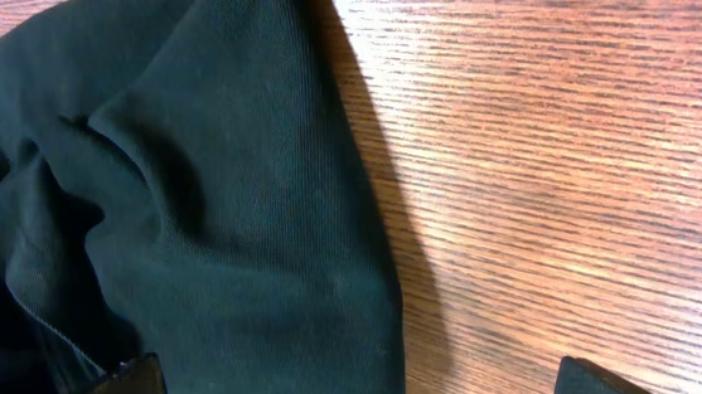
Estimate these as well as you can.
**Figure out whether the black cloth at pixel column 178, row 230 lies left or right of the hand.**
It's left for the black cloth at pixel column 178, row 230.

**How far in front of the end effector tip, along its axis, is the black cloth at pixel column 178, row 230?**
It's 6.5 centimeters.

